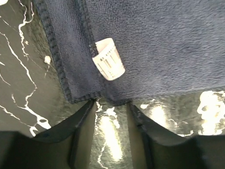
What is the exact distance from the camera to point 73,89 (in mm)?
132

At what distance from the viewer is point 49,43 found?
0.115 metres

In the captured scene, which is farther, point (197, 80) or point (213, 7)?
point (197, 80)

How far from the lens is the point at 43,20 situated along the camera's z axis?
4.31 inches

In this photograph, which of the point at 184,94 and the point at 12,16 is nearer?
the point at 12,16

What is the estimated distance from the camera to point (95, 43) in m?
0.114

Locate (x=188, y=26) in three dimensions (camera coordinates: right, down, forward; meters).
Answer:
(0.049, -0.038, 0.109)

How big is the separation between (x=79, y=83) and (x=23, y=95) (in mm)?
55

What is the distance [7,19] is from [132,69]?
3.65 inches

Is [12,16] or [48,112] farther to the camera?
[48,112]

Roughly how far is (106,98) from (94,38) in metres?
0.048

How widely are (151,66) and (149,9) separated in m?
0.040

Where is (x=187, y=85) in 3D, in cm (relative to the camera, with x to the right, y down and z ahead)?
(5.9, 0.1, 13.3)

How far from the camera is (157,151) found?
2.09 inches

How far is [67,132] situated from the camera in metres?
0.080

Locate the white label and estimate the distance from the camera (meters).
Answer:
[109, 59], 0.118 meters

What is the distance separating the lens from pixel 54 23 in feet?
0.362

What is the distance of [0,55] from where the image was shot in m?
0.127
